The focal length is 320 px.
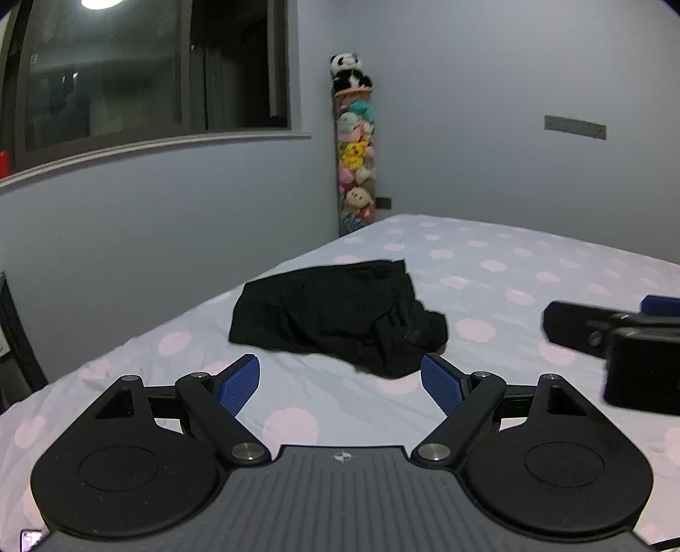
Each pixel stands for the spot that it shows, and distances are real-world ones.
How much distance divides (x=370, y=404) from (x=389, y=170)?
194.8 centimetres

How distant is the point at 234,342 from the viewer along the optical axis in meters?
0.493

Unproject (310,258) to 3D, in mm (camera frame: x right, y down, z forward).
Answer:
(-82, -74, 852)

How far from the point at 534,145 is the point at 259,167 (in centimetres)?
157.2

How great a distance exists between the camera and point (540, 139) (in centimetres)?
145.0

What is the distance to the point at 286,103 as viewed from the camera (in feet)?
5.648

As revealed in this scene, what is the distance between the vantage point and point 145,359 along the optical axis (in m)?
0.451

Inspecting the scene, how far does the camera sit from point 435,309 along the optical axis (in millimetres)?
556

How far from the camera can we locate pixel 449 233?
102.2cm

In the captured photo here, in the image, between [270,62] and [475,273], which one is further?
[270,62]

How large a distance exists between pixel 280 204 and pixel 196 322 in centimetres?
129.9

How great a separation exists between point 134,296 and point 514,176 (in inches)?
81.31

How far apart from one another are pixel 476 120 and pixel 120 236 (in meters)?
1.951

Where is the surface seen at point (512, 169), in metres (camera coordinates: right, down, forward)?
(1.019, -0.691, 1.612)

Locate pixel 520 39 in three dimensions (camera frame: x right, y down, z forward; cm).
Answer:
(106.8, -146.5, 123.8)

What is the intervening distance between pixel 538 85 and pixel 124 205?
7.193ft

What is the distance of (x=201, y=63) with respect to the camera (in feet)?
6.333

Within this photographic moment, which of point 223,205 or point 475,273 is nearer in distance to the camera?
point 475,273

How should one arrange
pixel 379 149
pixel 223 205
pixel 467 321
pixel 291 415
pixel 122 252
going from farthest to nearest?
pixel 379 149, pixel 223 205, pixel 122 252, pixel 467 321, pixel 291 415

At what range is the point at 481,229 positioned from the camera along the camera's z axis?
107.5 centimetres

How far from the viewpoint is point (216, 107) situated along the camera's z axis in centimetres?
218.9

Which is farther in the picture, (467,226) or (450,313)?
(467,226)

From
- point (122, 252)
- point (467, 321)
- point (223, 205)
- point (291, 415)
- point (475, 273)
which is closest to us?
point (291, 415)
